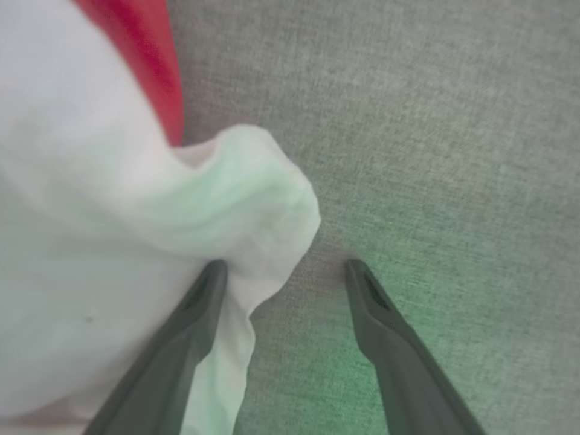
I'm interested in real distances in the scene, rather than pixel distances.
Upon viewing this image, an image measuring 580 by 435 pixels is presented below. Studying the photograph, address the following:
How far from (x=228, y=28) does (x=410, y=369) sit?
11.1 cm

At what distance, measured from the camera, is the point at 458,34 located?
3.97 inches

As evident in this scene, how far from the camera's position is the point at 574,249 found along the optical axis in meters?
0.12

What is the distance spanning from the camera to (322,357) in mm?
116

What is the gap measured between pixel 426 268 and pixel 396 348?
0.05 metres

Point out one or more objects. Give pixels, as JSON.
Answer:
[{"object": "white sleeve", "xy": [43, 241]}]

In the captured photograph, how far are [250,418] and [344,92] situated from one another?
0.13 metres

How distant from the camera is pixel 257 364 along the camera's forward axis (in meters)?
0.12

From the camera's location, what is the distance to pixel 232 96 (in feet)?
0.33

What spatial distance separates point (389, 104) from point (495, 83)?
3.8 cm

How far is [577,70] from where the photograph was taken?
10.6 cm

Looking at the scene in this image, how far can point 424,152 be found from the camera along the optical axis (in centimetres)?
10.6

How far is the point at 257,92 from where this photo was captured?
100mm

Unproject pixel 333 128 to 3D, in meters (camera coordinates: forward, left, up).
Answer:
(0.103, -0.015, 0.030)

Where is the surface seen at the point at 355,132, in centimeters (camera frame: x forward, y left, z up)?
(10.3, -2.3, 2.9)
